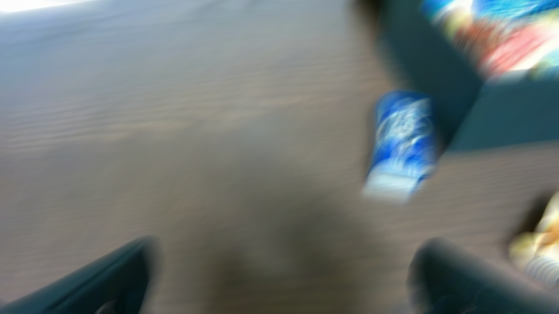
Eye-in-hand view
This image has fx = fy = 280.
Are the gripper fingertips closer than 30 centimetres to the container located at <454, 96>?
yes

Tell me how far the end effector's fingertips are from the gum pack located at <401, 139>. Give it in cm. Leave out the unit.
16.5

